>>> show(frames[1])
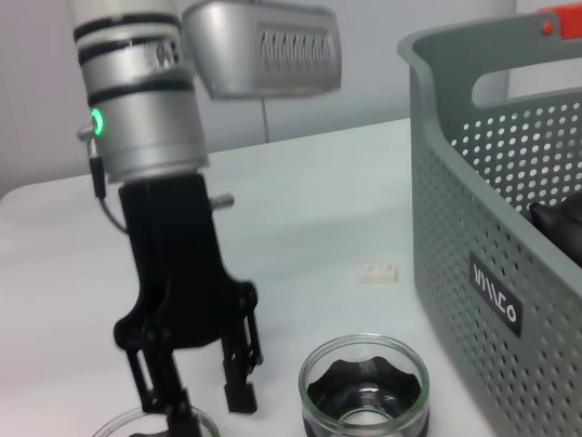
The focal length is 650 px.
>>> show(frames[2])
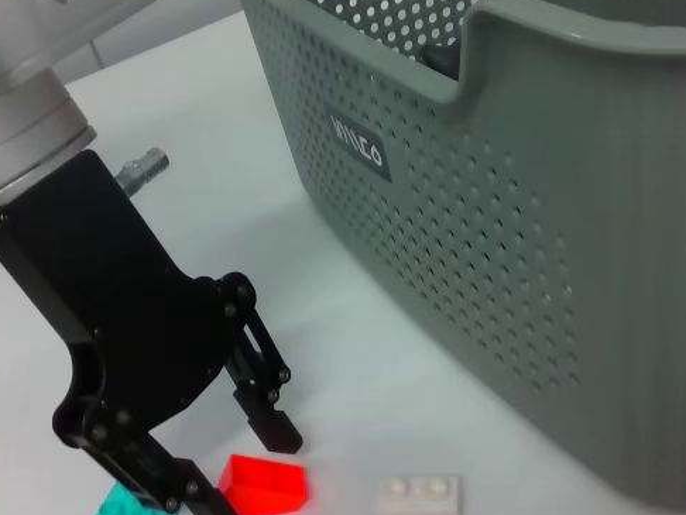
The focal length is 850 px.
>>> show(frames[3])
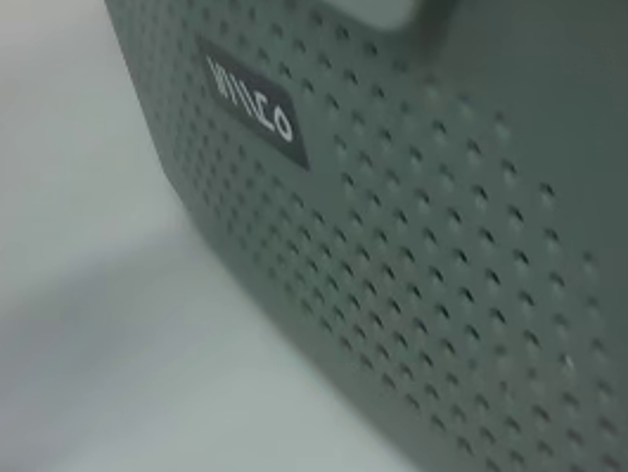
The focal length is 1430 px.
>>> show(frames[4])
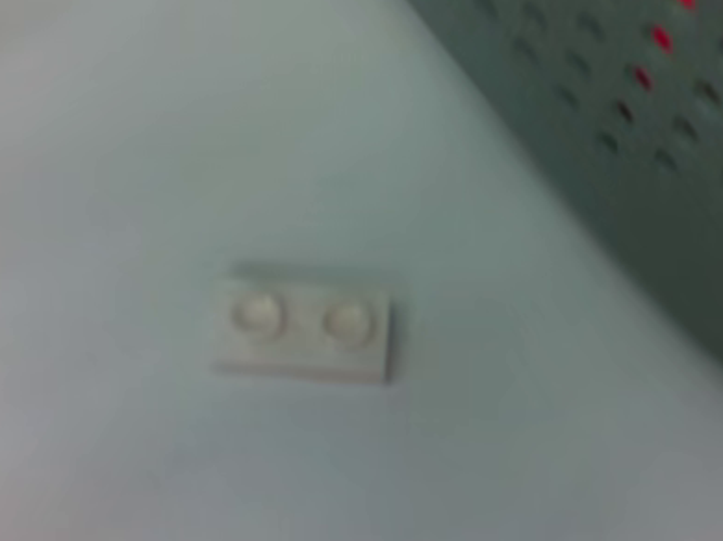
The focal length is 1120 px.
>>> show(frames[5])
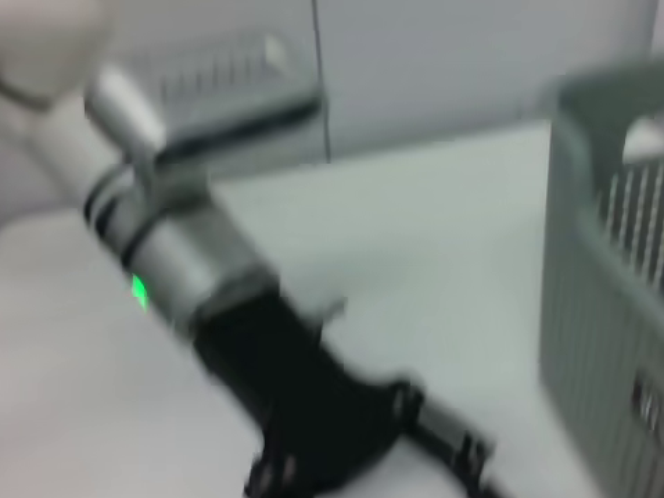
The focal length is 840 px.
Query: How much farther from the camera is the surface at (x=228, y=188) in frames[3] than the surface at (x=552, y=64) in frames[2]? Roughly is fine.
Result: 0.20 metres
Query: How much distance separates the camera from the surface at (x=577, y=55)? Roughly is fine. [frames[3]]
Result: 0.22 metres
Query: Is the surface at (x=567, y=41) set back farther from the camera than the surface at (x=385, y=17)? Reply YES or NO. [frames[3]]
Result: NO
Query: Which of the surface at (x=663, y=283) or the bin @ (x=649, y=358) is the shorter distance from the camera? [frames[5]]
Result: the bin @ (x=649, y=358)
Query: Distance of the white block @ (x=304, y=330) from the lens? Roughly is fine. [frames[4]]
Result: 0.20 metres
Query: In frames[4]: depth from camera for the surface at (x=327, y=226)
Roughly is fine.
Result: 0.22 metres
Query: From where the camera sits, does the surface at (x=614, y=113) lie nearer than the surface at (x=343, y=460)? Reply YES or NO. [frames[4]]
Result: YES
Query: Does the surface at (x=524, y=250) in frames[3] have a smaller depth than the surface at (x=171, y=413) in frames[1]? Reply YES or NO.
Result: YES
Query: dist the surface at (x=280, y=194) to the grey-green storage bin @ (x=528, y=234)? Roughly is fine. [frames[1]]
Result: 0.39 metres
